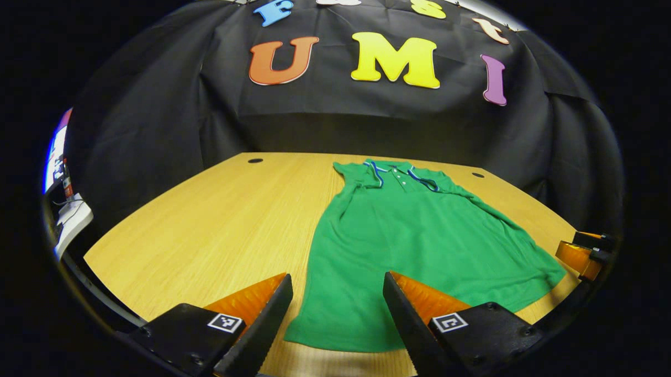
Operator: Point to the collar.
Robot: (410,170)
